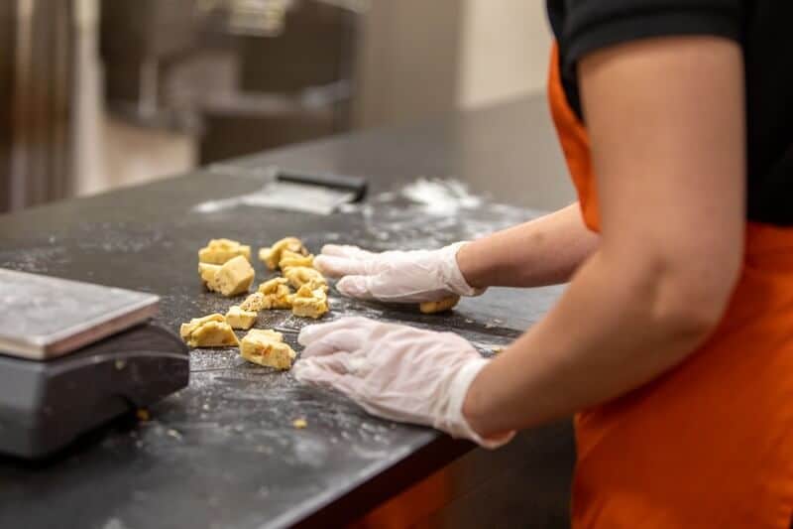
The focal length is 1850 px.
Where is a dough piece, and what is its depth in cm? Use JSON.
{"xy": [208, 332], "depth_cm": 163.0}
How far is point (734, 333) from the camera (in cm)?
144.7
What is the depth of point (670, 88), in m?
1.254
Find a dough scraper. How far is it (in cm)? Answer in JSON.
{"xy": [308, 192], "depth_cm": 239.2}
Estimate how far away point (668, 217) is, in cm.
125.9
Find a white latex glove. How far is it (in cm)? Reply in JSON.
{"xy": [396, 371], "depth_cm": 149.9}
